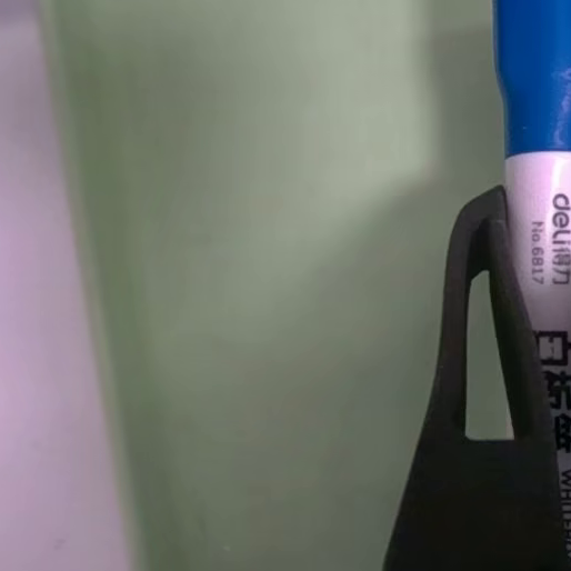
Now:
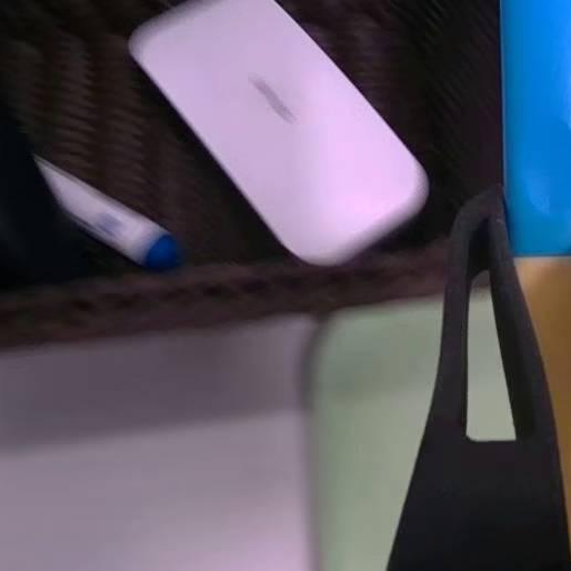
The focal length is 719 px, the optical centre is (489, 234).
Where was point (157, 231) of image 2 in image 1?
out of view
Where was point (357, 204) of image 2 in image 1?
out of view
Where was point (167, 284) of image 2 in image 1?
out of view
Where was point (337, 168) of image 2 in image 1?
out of view
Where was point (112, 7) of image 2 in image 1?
out of view
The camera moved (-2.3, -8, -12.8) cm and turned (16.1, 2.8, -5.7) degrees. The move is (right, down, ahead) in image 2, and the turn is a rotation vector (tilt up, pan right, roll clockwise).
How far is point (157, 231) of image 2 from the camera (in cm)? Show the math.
Match in image 1: out of view, so can't triangulate
Estimated depth ≈ 28.5 cm
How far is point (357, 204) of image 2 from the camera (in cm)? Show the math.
Match in image 1: out of view, so can't triangulate
Estimated depth ≈ 26.5 cm
